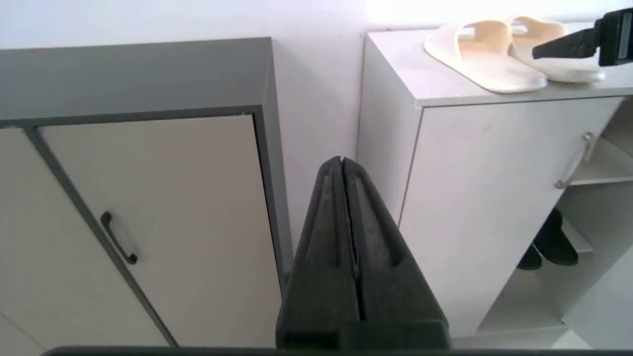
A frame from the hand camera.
From the lens, the metal handle at (577, 161) is about 15.0 inches away.
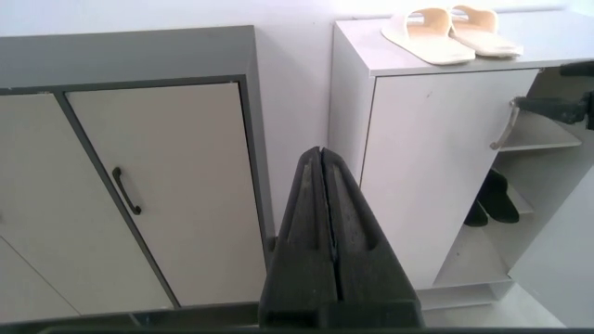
From the lens, point (83, 223) is about 18.4 inches away.
